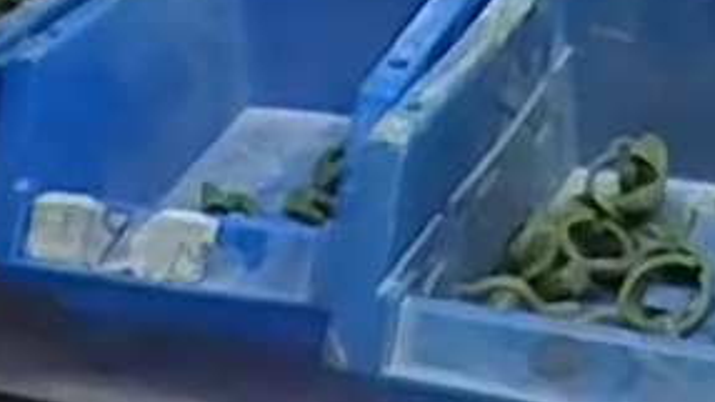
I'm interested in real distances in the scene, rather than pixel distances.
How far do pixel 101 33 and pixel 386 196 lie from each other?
144 millimetres

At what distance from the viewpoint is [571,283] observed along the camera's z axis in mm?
479

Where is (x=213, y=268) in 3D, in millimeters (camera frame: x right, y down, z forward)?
(-40, 19, 463)

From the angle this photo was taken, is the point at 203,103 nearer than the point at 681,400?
No

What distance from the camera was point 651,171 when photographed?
20.24 inches

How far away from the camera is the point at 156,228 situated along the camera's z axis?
465mm

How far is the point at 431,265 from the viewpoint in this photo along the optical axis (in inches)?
17.51

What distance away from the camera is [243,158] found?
23.22 inches

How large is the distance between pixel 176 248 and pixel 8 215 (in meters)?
0.052

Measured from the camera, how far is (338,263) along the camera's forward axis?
17.06 inches

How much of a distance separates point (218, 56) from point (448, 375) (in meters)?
0.222

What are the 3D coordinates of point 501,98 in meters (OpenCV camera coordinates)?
(0.041, -0.029, 0.481)

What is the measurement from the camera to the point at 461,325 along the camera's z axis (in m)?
0.414

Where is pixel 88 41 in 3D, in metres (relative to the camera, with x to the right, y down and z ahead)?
(-0.083, -0.050, 0.518)

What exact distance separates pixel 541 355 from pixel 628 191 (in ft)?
0.406

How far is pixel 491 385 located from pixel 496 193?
94mm

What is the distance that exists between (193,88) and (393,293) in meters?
0.182

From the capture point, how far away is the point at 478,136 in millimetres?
472

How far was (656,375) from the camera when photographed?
0.396 metres
